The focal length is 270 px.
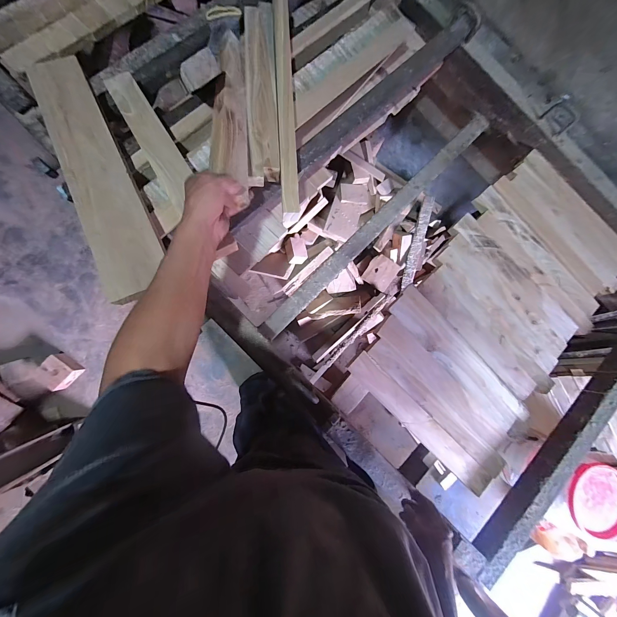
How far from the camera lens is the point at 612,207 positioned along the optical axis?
0.708m

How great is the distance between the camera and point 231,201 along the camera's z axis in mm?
452

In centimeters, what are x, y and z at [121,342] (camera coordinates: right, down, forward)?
(-21.4, 3.9, 30.5)

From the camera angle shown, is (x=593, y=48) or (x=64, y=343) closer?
(x=593, y=48)

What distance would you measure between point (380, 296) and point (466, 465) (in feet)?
2.602

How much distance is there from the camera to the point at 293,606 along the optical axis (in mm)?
162

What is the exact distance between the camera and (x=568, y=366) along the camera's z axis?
1.140m

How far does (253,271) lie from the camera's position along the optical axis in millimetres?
1375

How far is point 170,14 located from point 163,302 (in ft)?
5.039

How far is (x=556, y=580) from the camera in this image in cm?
132.2

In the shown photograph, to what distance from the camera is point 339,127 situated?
2.083 ft

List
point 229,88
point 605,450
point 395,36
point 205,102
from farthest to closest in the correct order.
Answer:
1. point 605,450
2. point 395,36
3. point 205,102
4. point 229,88

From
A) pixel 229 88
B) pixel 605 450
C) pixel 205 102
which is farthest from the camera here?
pixel 605 450

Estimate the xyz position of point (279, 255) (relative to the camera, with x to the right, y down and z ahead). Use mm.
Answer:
(-146, -262, 1313)

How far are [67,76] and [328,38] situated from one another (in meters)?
0.609

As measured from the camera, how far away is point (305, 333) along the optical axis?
133.3cm

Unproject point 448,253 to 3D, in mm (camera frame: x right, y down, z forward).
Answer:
(377, -147, 714)

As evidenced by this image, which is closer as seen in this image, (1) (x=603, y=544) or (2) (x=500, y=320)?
(2) (x=500, y=320)

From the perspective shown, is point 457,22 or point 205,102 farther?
point 457,22

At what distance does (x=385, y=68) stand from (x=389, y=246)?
2.256 ft

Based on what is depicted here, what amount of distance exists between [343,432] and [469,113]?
1.023 metres

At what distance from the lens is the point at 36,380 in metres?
1.208

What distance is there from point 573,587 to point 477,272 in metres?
1.889
